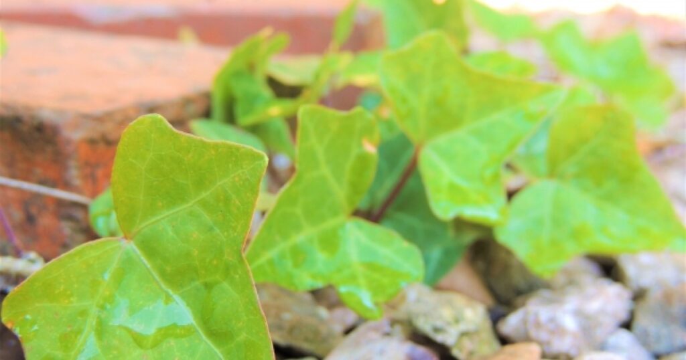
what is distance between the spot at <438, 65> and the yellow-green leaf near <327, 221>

1.6 inches

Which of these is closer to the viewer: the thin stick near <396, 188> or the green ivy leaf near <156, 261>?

the green ivy leaf

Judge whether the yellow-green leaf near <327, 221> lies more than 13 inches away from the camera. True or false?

false

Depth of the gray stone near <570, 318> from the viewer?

7.5 inches

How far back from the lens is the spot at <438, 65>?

7.9 inches

